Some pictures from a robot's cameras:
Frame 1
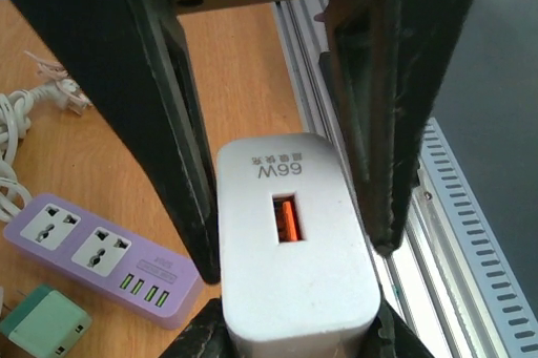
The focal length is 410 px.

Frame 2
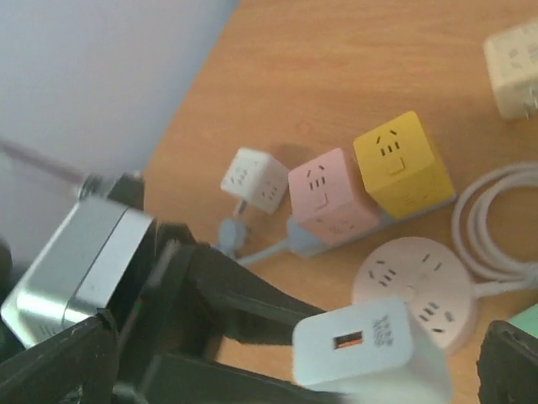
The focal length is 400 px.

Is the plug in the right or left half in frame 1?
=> left
